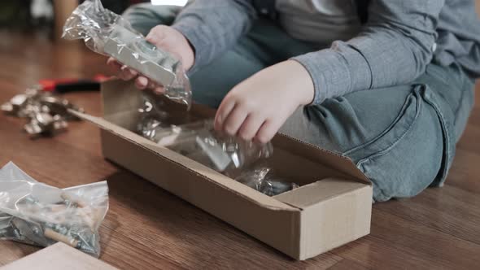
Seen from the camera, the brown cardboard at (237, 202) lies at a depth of one hundred sixteen centimetres.
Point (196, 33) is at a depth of one hundred forty-three centimetres.
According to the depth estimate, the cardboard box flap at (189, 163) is one hundred eighteen centimetres from the camera.
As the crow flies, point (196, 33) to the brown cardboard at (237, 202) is thirty-six centimetres.
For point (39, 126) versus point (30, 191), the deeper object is point (39, 126).
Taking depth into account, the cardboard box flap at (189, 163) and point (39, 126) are forty-four centimetres apart.
